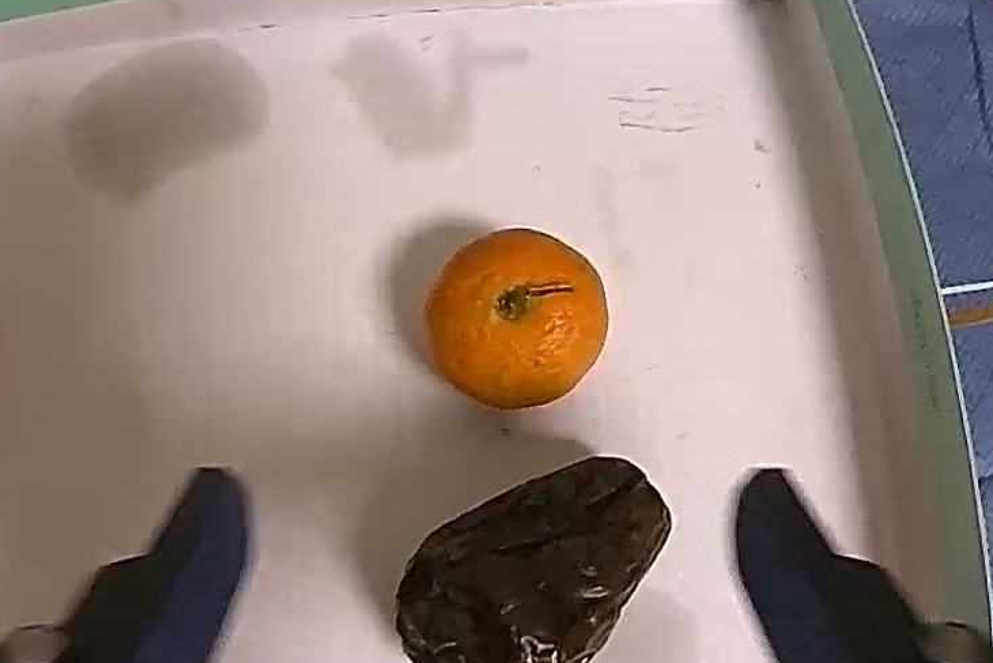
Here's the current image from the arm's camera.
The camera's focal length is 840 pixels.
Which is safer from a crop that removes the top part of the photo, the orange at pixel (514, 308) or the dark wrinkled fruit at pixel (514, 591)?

The dark wrinkled fruit

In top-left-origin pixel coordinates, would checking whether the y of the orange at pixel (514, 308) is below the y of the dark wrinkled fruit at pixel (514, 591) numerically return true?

Yes

